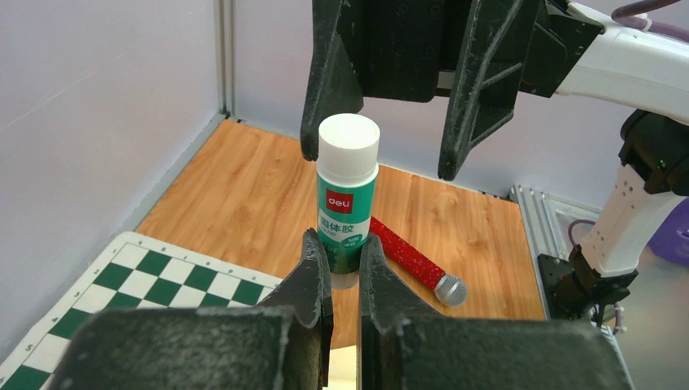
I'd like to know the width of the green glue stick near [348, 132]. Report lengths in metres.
About 0.017 m, judging by the image.
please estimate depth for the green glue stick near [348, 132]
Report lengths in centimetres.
About 9.9 cm.
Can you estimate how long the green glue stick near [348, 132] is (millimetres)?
It's 50 mm long.
